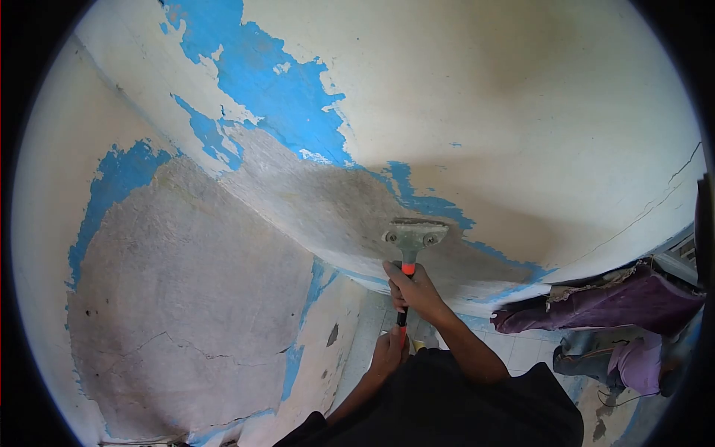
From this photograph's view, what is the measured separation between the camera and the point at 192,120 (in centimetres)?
23.8

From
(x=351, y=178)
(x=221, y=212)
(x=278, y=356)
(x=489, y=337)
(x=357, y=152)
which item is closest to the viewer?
(x=357, y=152)

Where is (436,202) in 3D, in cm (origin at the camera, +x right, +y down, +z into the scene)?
(9.3, -3.8, 27.5)

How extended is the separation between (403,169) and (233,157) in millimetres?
284

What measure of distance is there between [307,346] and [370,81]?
4.025 ft

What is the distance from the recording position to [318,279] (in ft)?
3.536

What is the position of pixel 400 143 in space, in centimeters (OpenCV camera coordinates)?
(3.4, -8.2, 19.7)

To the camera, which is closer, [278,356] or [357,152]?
[357,152]

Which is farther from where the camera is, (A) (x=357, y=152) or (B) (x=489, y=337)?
(B) (x=489, y=337)

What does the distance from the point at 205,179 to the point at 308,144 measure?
0.357 meters

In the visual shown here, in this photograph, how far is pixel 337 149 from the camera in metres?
0.236

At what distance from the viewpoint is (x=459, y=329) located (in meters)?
0.344

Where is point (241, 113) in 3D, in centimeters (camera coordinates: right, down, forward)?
(-13.7, -13.4, 20.7)

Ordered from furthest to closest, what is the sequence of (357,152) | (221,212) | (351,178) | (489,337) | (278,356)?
1. (489,337)
2. (278,356)
3. (221,212)
4. (351,178)
5. (357,152)

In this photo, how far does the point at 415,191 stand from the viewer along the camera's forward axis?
268 mm

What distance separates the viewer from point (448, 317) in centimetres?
33.8

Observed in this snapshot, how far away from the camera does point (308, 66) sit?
0.137 m

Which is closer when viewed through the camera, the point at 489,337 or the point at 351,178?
the point at 351,178

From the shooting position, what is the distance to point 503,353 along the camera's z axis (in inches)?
59.74

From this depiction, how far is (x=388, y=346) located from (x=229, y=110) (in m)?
0.466

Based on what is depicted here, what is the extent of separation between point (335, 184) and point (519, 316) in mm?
761

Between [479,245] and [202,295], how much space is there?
64.5cm

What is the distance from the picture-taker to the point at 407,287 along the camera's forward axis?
34.7 cm
